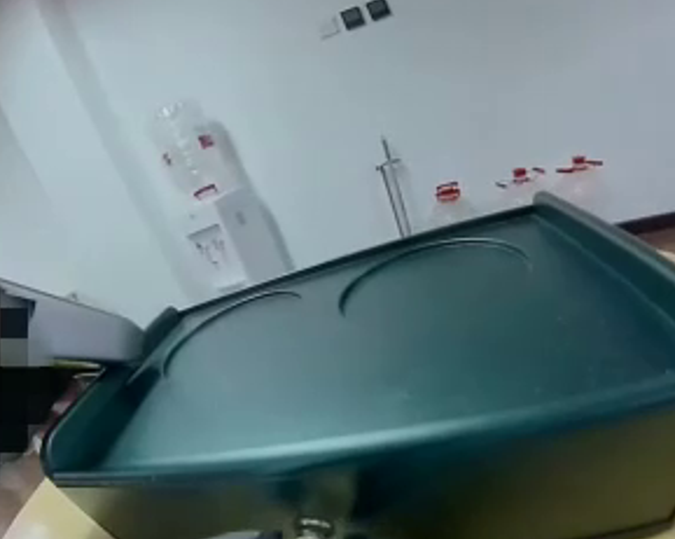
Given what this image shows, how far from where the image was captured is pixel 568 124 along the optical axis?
1.530 m

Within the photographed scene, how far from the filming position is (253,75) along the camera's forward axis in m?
1.576

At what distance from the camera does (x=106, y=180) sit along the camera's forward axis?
1598 millimetres

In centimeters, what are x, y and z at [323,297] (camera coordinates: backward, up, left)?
(-17.4, -1.3, 0.7)

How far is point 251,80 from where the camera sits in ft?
5.193

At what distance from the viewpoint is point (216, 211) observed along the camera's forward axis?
1476mm

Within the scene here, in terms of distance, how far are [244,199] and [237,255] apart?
0.282 meters

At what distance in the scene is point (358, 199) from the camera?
174.9 centimetres

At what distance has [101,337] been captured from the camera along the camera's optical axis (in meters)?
0.159

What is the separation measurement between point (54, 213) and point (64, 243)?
0.197 meters

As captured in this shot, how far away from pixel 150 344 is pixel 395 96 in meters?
1.653

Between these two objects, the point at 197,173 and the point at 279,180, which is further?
the point at 279,180

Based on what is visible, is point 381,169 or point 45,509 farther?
point 381,169

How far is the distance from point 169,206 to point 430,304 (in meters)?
1.921

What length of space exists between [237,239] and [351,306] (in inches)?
57.62

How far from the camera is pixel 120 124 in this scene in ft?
5.424

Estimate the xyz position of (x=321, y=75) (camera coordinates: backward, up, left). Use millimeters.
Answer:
(-1568, 870, 64)

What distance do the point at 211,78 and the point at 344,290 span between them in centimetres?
177.9

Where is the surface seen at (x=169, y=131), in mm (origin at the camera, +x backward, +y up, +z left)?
(-1439, 615, 697)

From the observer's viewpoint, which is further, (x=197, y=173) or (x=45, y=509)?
(x=197, y=173)

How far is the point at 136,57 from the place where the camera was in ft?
5.038
